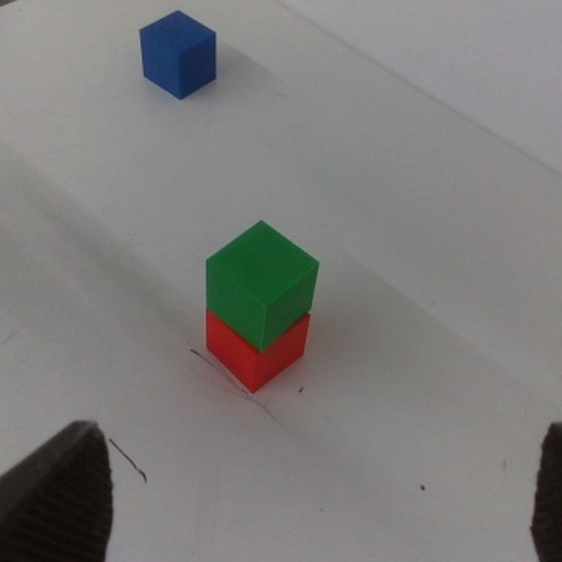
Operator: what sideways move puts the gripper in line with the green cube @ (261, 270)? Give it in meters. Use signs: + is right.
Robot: -0.024
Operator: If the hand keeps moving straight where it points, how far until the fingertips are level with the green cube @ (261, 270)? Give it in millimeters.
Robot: 301
